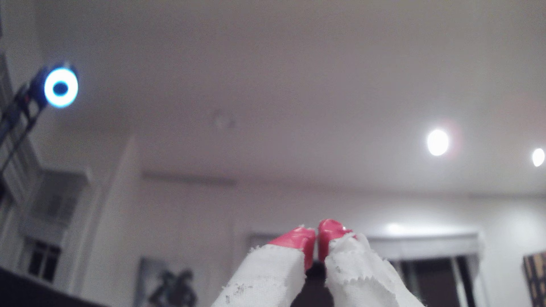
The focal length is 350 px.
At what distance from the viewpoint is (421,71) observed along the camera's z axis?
4.658 feet

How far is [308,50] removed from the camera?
1400 mm

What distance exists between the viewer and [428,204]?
6.793ft

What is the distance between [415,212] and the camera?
2.034 m

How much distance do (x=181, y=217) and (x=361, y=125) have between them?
114.3 centimetres

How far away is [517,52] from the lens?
4.083 feet

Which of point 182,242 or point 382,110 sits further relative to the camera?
point 182,242

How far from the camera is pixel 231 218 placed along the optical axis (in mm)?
1986

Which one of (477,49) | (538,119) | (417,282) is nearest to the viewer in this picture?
(477,49)

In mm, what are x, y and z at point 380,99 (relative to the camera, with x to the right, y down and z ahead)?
(433, -284, 1560)

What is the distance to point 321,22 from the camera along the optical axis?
1.301 m

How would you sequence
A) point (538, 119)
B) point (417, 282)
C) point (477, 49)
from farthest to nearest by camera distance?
point (417, 282) → point (538, 119) → point (477, 49)

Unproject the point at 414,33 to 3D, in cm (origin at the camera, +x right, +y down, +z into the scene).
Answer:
(53.0, -53.1, 128.5)

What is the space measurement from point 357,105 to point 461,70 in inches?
21.37

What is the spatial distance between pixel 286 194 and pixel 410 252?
0.833m

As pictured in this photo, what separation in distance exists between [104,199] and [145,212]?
1.054 feet

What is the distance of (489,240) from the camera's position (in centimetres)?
191.9

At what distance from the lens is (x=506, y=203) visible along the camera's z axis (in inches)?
82.02

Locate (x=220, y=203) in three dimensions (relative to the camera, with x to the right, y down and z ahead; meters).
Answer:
(-0.393, 0.251, 2.041)

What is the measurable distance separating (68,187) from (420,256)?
2.208 m

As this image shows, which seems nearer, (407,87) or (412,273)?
(407,87)

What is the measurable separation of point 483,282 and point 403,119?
3.899 ft

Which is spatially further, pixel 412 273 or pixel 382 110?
pixel 412 273
